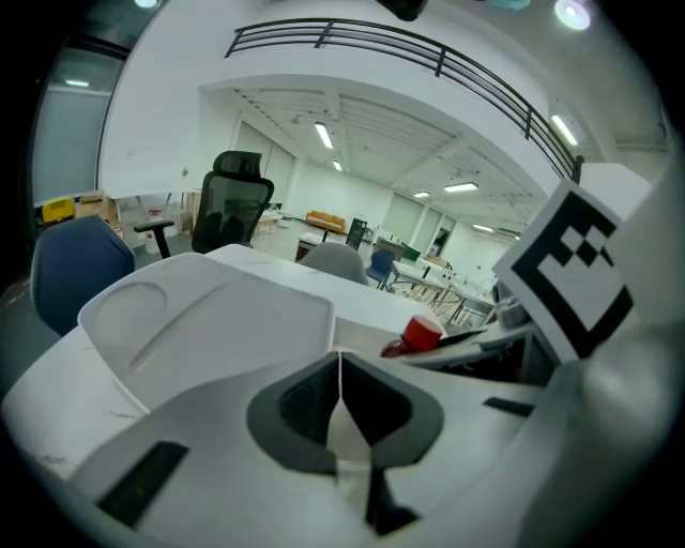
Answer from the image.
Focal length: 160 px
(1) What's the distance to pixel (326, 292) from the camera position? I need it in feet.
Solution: 1.3
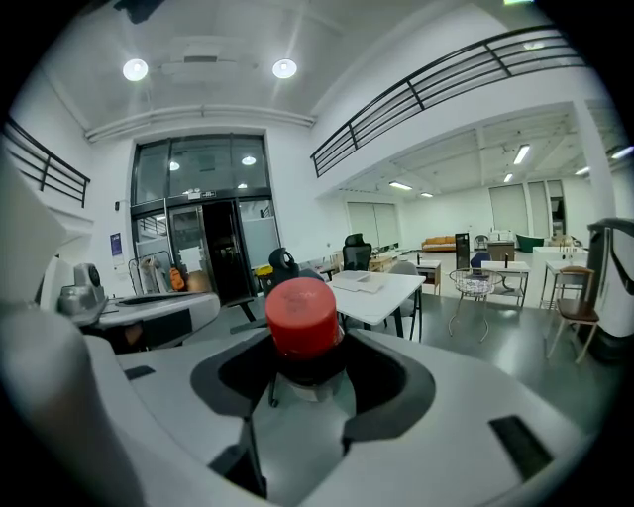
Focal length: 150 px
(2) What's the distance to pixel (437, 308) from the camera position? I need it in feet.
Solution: 5.3
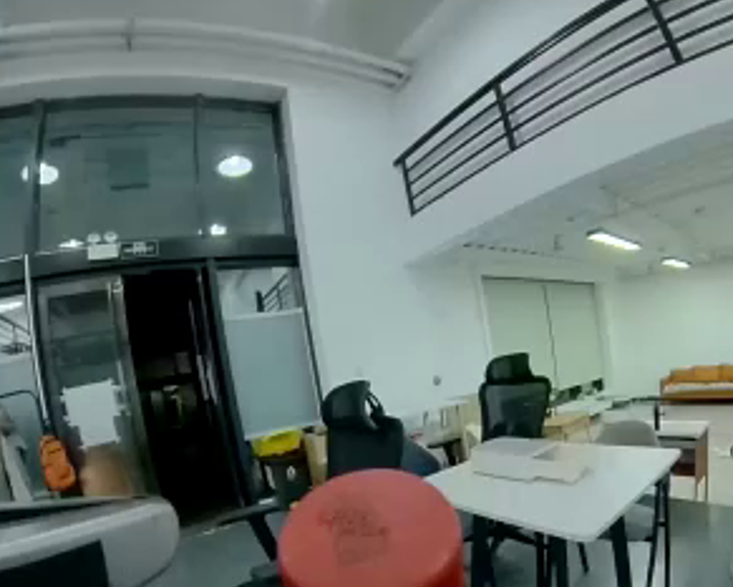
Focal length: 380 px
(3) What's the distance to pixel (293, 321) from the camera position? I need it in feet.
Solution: 12.8
